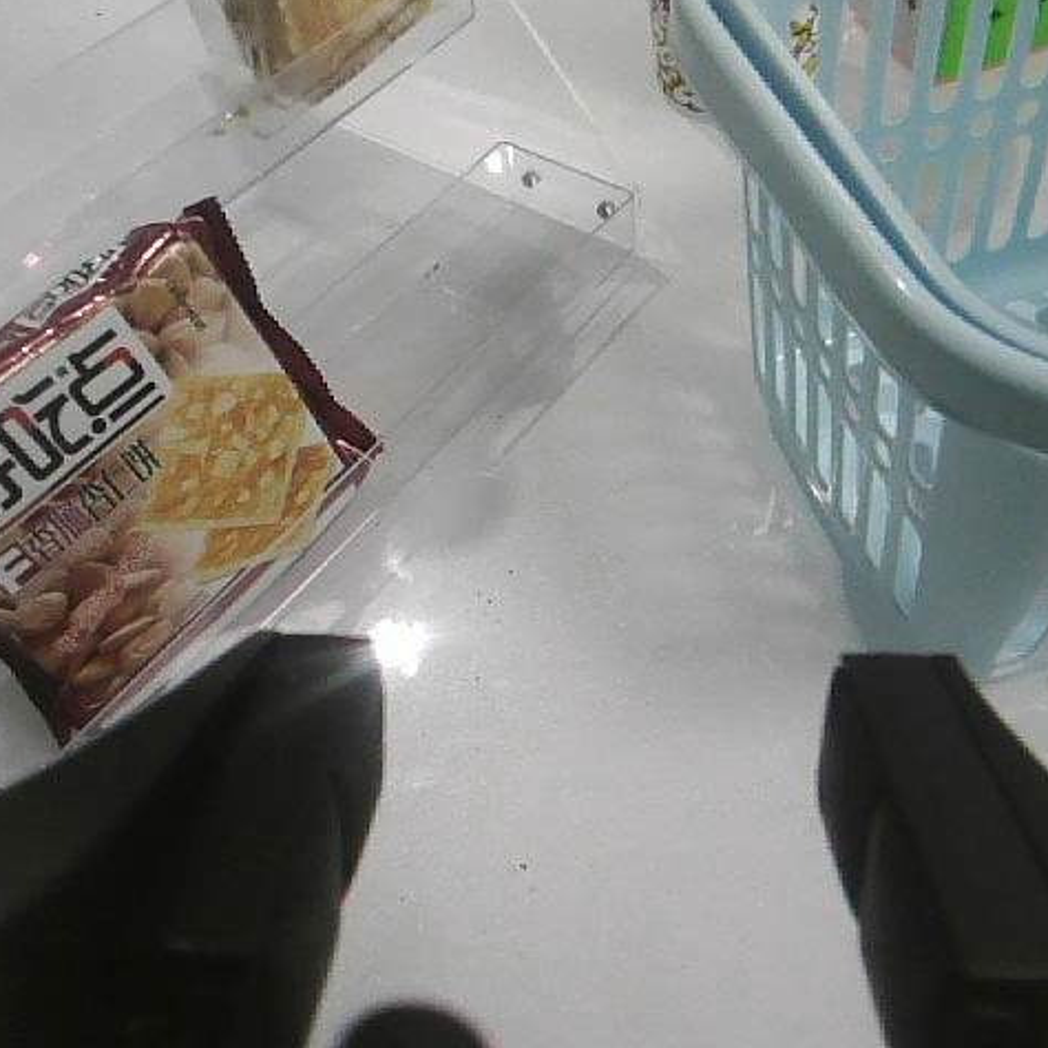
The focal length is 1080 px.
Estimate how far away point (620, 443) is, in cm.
44.7
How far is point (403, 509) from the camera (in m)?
0.432
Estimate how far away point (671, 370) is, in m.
0.471
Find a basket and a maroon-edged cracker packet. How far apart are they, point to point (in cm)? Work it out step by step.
Basket: at (1031, 197), depth ~ 44.7 cm
Maroon-edged cracker packet: at (140, 445), depth ~ 34.4 cm
Gap in the image plane ~ 33.7 cm
Depth gap = 44.7 - 34.4 = 10.3 cm
Total distance = sqrt(gap in the image plane**2 + depth gap**2) = sqrt(33.7**2 + 10.3**2) = 35.2 cm
